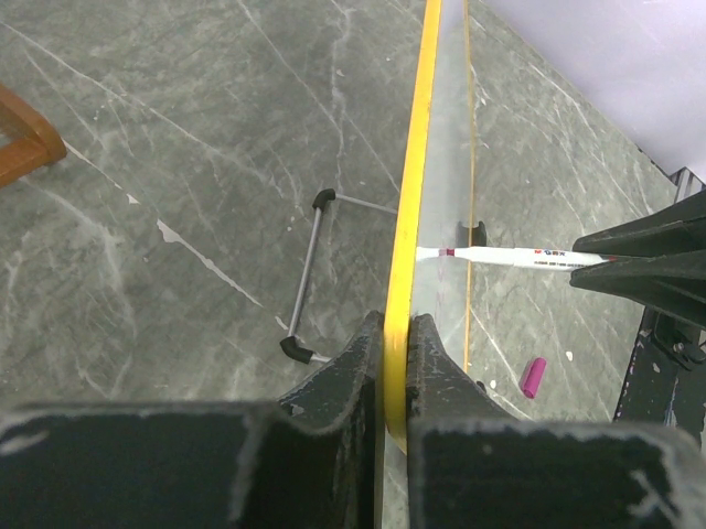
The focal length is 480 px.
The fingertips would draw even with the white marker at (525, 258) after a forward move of 7.0 centimetres.
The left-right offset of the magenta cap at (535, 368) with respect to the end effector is 11.4 centimetres to the right.
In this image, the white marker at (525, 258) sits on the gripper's right.
